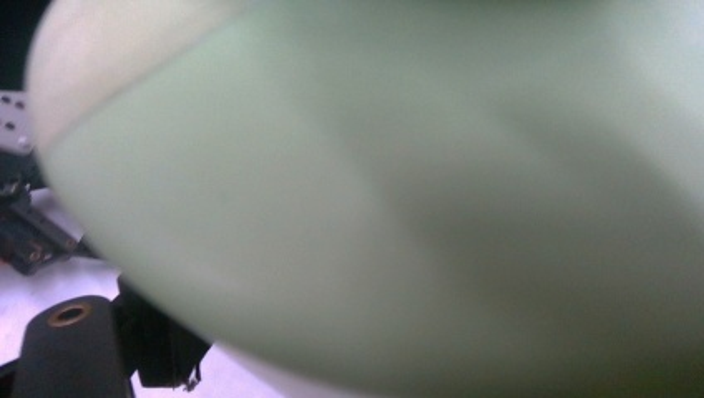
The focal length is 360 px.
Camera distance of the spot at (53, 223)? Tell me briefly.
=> Looks like 261mm.
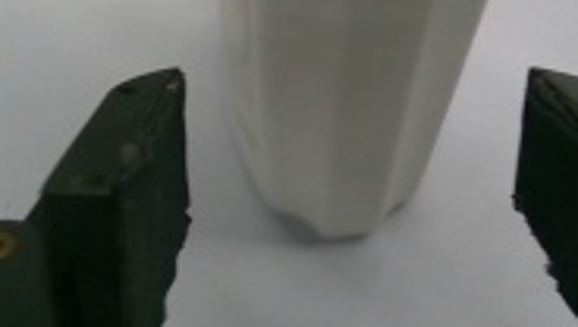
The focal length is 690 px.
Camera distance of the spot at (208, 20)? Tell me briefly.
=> Looks like 213mm.
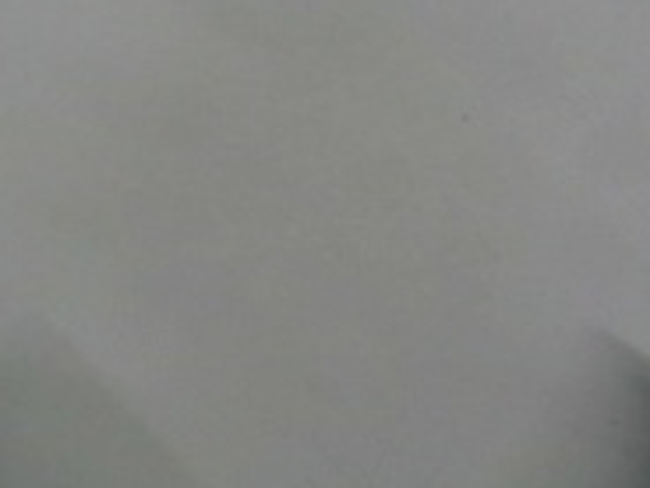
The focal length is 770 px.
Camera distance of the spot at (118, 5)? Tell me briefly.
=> Looks like 126mm.
